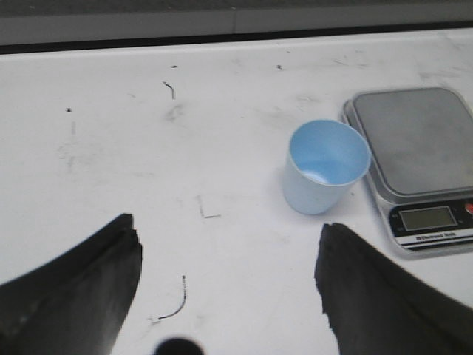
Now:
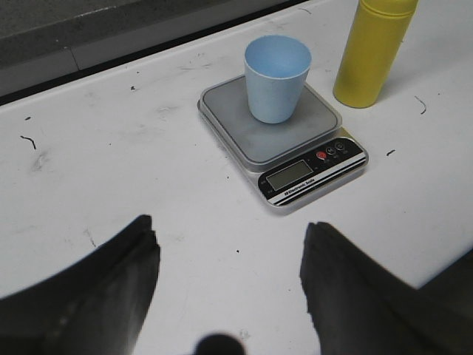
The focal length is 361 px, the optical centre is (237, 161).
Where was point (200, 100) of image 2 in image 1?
[349, 102]
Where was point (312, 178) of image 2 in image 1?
[454, 232]
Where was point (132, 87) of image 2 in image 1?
[279, 66]
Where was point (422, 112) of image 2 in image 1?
out of view
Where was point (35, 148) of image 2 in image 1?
[173, 98]
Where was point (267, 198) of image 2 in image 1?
[395, 235]
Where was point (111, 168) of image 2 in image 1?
[238, 141]
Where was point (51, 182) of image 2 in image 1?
[180, 135]
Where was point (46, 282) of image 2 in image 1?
on the gripper
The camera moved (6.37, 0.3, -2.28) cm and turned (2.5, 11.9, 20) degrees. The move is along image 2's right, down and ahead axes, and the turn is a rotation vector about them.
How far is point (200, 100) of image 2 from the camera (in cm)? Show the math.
In image 1: (349, 102)
Lens distortion: small
Without the rotation = (349, 102) rotated by (-2.5, -11.9, -20) degrees = (249, 99)
Disparity in x = 249 - 200 = 49 px
Pixels from centre = 249 - 237 = 12 px
Depth = (focal length × move right - pixels from centre × move ahead) / disparity = (361 × 6.37 - 12 × (-2.28)) / 49 = (2299.57 - (-27.36)) / 49 = 2326.93 / 49 = 47.5 cm
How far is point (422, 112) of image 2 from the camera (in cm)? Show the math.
In image 1: out of view, so can't triangulate
Depth ≈ 51.8 cm
